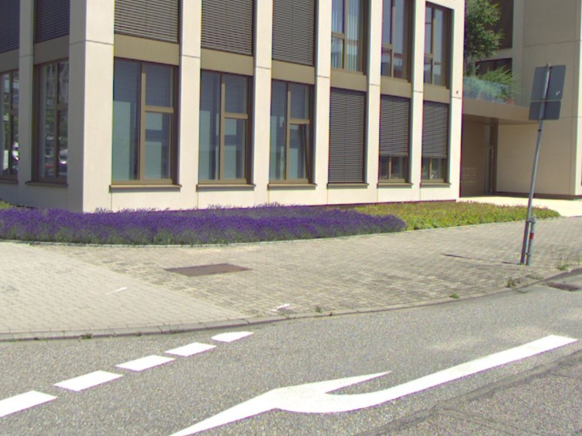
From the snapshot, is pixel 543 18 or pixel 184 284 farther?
pixel 543 18

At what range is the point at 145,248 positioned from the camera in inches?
455

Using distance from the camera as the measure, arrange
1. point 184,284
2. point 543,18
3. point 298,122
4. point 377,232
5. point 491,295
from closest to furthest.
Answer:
point 184,284, point 491,295, point 377,232, point 298,122, point 543,18

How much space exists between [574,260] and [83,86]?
412 inches

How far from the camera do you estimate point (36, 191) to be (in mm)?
16390

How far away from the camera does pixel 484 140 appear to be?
3760cm

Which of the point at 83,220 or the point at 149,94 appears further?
the point at 149,94

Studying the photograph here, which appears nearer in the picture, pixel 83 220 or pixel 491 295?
pixel 491 295

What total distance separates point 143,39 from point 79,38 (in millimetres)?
1708

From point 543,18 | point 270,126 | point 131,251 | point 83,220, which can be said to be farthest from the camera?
point 543,18

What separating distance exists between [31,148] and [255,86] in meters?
6.41

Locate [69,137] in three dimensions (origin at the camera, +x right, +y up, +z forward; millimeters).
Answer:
(-5238, 1827, 15182)

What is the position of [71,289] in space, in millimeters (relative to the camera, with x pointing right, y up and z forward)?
(-2764, -880, 8160)

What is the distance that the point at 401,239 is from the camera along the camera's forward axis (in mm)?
15346

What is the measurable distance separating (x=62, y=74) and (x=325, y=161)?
857 cm

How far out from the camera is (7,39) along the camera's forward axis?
17.7 meters

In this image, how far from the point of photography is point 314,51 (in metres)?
20.7

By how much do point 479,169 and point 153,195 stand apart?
24864 millimetres

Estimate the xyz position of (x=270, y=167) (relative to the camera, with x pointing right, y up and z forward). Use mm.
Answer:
(-627, 1404, 19387)

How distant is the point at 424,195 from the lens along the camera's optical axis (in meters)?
25.6

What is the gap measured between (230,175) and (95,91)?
5.19m

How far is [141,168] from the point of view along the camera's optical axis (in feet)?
53.5

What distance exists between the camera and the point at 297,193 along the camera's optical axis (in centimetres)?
2033
